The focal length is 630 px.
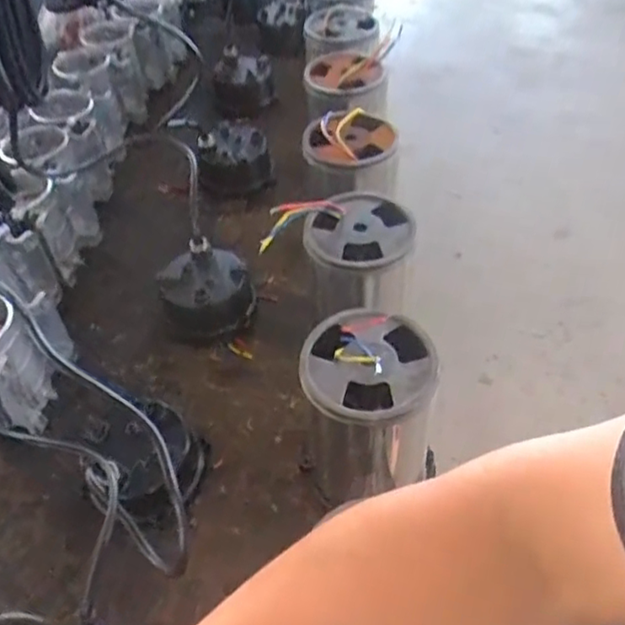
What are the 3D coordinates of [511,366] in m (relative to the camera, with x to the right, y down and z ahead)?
(0.545, 0.149, 1.712)

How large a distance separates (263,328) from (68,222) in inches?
12.39

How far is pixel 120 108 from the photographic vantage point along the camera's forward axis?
1.144 m

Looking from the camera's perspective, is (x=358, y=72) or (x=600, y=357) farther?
(x=600, y=357)

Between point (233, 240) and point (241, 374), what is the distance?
0.316 meters

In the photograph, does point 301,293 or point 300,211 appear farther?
point 301,293

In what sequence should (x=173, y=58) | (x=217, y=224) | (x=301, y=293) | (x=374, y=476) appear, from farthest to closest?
(x=173, y=58)
(x=217, y=224)
(x=301, y=293)
(x=374, y=476)

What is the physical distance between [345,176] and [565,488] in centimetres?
54.6

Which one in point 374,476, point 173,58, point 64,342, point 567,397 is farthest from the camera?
point 567,397

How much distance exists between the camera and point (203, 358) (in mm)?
792

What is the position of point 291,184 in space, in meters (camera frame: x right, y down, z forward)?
(-0.034, -0.212, 1.031)

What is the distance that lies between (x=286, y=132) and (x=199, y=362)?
2.156ft

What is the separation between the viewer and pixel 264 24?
55.93 inches

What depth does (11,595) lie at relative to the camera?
24.41 inches

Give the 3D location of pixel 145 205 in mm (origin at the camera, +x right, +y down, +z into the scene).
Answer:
(-284, -182, 1062)

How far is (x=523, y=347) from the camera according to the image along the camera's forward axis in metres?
1.746

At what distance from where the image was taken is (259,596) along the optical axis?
1.008ft

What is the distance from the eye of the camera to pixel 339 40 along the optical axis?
3.222 ft

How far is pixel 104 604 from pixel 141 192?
680mm

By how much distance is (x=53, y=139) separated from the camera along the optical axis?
3.168 ft

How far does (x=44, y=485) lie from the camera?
690 mm

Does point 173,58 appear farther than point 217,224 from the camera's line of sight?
Yes

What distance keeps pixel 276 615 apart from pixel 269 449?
41.9 centimetres
